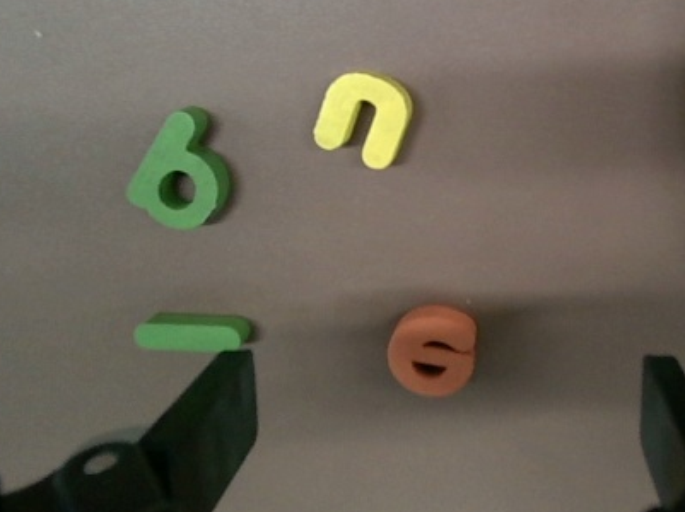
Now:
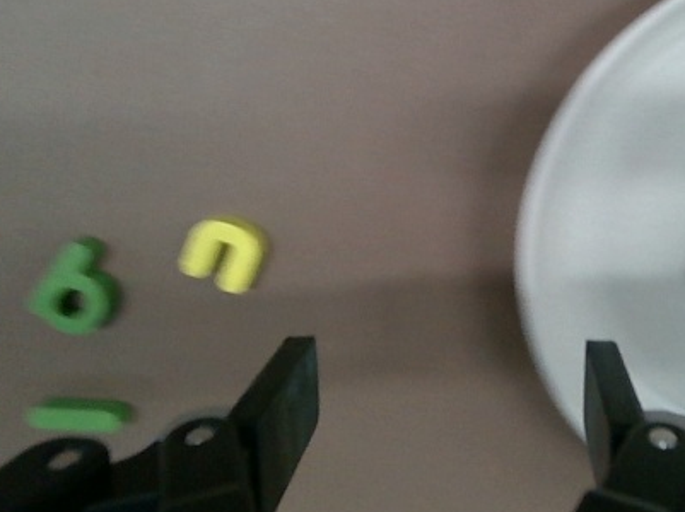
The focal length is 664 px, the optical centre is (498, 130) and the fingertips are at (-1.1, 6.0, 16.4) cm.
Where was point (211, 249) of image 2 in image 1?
[348, 112]
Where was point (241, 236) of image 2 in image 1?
[386, 92]
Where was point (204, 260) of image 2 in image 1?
[339, 126]
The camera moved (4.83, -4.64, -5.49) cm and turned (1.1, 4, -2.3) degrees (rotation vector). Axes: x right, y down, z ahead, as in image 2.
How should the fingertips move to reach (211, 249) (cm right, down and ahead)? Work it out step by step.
Match in image 1: (348, 112)
Lens distortion: small
Without the rotation = (348, 112) rotated by (-1.1, -4, 2.3) degrees = (299, 117)
Disparity in y = 117 - 249 = -132 px
Pixels from centre = 117 - 130 = -13 px
Depth = (focal length * move down - pixels from centre * move ahead) / disparity = (664 * (-4.64) - (-13) * (-5.49)) / (-132) = (-3080.96 - 71.37) / (-132) = -3152.33 / (-132) = 23.9 cm
Right of the camera = (x - centre x) * depth / focal length = (211 - 498) * 23.9 / 664 = -10.3 cm
Down from the camera = (y - centre y) * depth / focal length = (249 - 130) * 23.9 / 664 = 4.3 cm
From the fingertips = (right, down, depth) - fingertips = (-10.3, 4.3, 23.9) - (-1.1, 6.0, 16.4) = (-9.2, -1.7, 7.5) cm
Would closing now pinch that exact spot? no
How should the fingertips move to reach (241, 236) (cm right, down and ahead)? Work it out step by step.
Match in image 1: (386, 92)
Lens distortion: small
Without the rotation = (386, 92) rotated by (-1.1, -4, 2.3) degrees = (339, 99)
Disparity in y = 99 - 236 = -137 px
Pixels from centre = 99 - 130 = -31 px
Depth = (focal length * move down - pixels from centre * move ahead) / disparity = (664 * (-4.64) - (-31) * (-5.49)) / (-137) = (-3080.96 - 170.19) / (-137) = -3251.15 / (-137) = 23.7 cm
Right of the camera = (x - centre x) * depth / focal length = (241 - 498) * 23.7 / 664 = -9.2 cm
Down from the camera = (y - centre y) * depth / focal length = (236 - 130) * 23.7 / 664 = 3.8 cm
From the fingertips = (right, down, depth) - fingertips = (-9.2, 3.8, 23.7) - (-1.1, 6.0, 16.4) = (-8.1, -2.2, 7.3) cm
Would closing now pinch that exact spot? no
